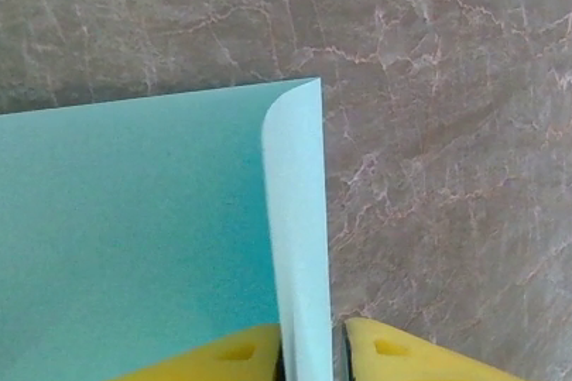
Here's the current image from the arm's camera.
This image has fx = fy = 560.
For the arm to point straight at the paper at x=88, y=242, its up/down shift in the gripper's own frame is 11mm up.
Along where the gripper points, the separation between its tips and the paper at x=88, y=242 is 15mm.
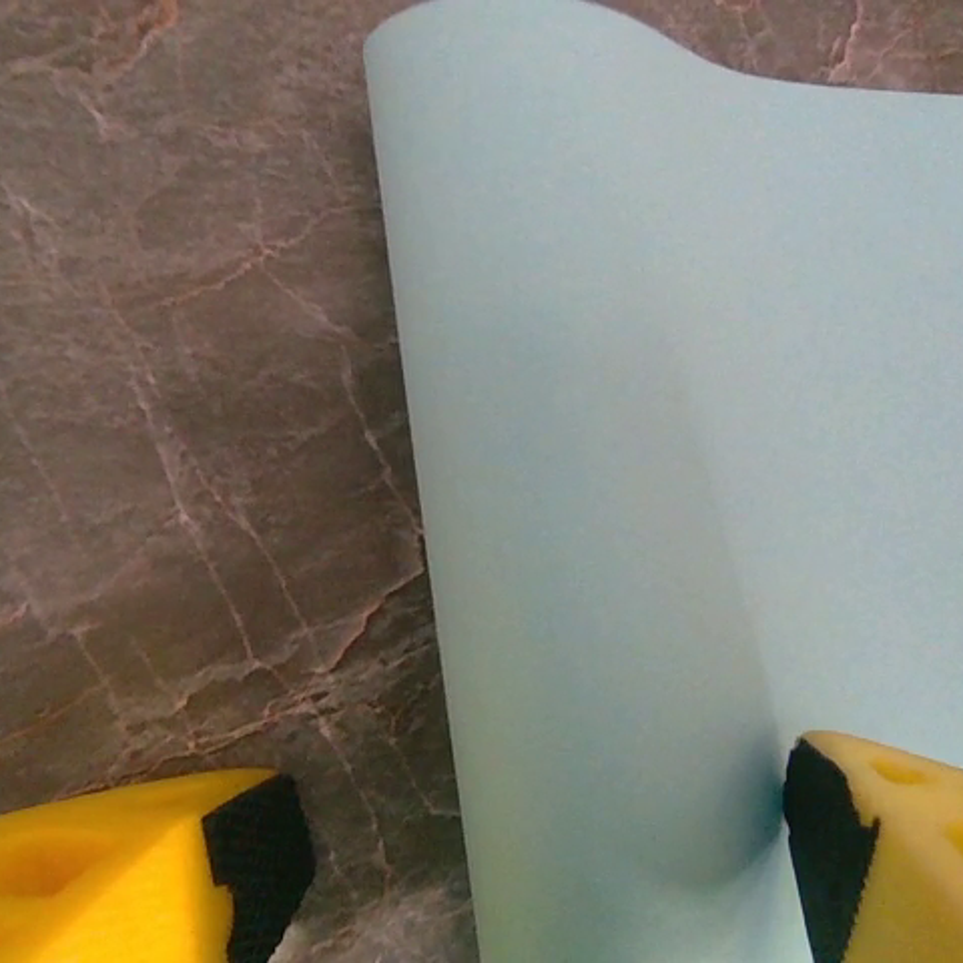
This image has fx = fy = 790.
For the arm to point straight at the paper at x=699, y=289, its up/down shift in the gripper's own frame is 51mm up.
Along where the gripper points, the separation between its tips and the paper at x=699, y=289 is 28mm.
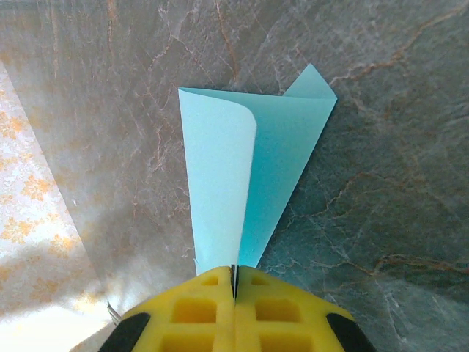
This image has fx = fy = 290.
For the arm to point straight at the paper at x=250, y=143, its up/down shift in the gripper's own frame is 37mm up.
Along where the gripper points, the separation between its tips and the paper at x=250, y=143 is 31mm.
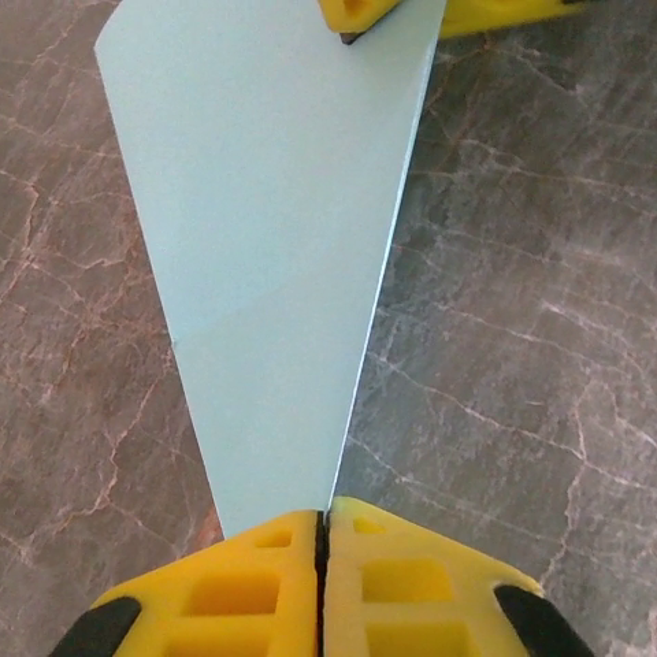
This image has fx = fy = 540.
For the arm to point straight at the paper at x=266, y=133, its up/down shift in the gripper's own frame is 58mm up.
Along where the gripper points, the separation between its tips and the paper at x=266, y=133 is 71mm.
